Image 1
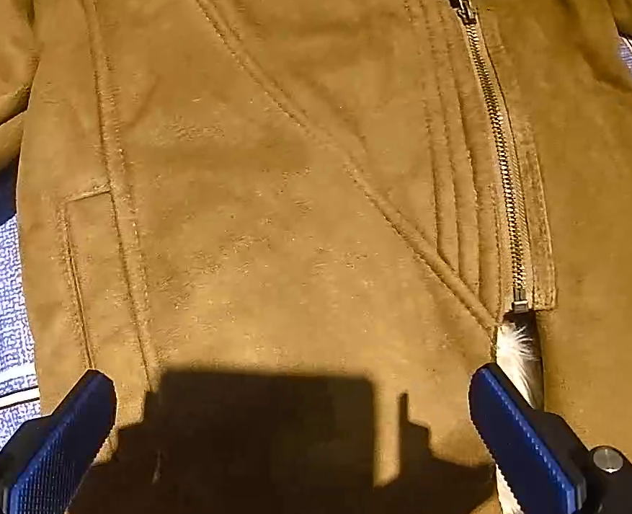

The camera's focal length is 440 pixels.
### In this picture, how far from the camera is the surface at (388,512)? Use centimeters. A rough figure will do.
The camera depth at the surface at (388,512) is 17 centimetres.

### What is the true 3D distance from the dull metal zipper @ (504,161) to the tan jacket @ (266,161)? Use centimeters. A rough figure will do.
A string stretched from the dull metal zipper @ (504,161) to the tan jacket @ (266,161) would measure 12 centimetres.

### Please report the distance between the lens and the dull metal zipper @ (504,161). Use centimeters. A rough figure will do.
The range from the camera to the dull metal zipper @ (504,161) is 20 centimetres.

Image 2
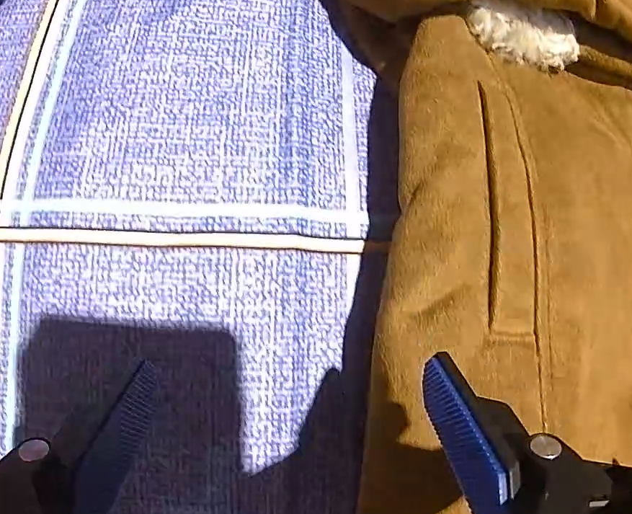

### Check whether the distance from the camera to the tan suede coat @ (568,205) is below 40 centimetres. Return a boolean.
True

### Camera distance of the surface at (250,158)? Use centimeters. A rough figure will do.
Looking through the camera, the surface at (250,158) is about 19 centimetres away.

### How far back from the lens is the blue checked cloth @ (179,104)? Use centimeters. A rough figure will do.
In this image, the depth of the blue checked cloth @ (179,104) is roughly 19 centimetres.

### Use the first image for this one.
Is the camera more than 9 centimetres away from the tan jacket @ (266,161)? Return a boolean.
True

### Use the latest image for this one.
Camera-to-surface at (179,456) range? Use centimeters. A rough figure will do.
By my estimate, the surface at (179,456) is 16 centimetres from the camera.

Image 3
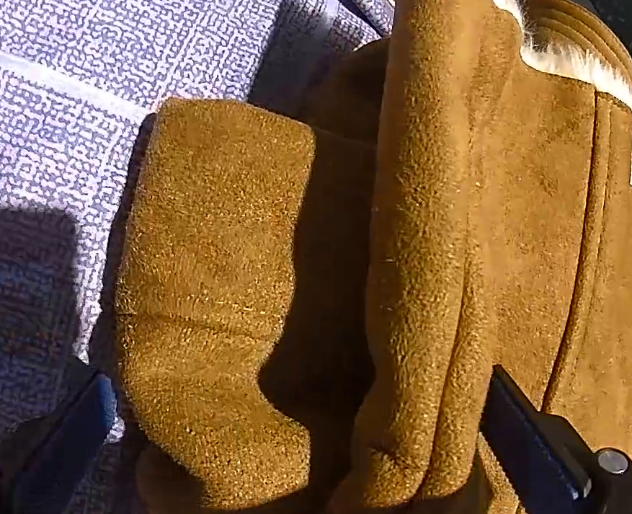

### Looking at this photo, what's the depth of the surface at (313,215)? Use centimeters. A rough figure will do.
The depth of the surface at (313,215) is 12 centimetres.

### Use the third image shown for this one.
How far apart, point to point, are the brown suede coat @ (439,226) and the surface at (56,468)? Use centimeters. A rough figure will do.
Taking depth into account, the brown suede coat @ (439,226) and the surface at (56,468) are 9 centimetres apart.

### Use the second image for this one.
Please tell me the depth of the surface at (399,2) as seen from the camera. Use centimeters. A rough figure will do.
The z-distance from the camera to the surface at (399,2) is 19 centimetres.

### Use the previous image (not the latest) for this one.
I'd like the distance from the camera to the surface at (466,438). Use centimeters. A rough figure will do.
In camera coordinates, the surface at (466,438) has a depth of 8 centimetres.

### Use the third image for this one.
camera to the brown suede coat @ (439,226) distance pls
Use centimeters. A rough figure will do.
From where the picture was taken, the brown suede coat @ (439,226) is about 9 centimetres away.

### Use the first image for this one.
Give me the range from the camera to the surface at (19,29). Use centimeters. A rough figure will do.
The depth of the surface at (19,29) is 18 centimetres.

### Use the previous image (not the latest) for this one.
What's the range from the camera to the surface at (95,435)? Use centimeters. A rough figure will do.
The estimated depth of the surface at (95,435) from the camera is 7 centimetres.

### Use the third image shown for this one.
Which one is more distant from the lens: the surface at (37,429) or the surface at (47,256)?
Comparing the surface at (47,256) and the surface at (37,429), the more distant object is the surface at (47,256).

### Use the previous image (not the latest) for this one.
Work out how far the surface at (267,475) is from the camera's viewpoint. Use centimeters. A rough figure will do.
The photo places the surface at (267,475) at a depth of 17 centimetres.

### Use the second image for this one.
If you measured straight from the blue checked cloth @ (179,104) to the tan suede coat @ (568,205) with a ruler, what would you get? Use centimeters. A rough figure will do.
The blue checked cloth @ (179,104) and the tan suede coat @ (568,205) are 19 centimetres apart.

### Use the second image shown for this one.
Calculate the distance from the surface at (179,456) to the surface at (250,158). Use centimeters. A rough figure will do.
Measured in 3D, the distance from the surface at (179,456) to the surface at (250,158) is 13 centimetres.

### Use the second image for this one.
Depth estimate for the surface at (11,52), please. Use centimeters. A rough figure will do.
The estimated depth of the surface at (11,52) from the camera is 17 centimetres.

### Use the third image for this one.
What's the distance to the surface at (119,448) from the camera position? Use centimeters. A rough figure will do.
Measured from the camera, the surface at (119,448) is 13 centimetres away.

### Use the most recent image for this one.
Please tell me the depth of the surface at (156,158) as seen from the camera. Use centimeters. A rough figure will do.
The surface at (156,158) lies at roughly 12 centimetres from the camera.

